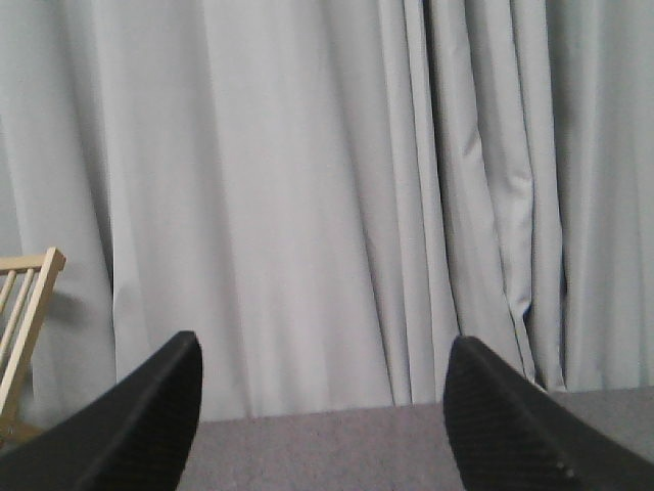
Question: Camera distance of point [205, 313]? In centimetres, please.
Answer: 66.1 centimetres.

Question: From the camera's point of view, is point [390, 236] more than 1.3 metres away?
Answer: No.

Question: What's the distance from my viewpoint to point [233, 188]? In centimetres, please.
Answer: 66.9 centimetres.

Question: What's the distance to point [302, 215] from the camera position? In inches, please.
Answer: 24.9 inches.

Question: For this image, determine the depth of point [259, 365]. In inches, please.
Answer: 27.4 inches.

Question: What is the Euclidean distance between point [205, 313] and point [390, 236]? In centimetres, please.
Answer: 26.2 centimetres.

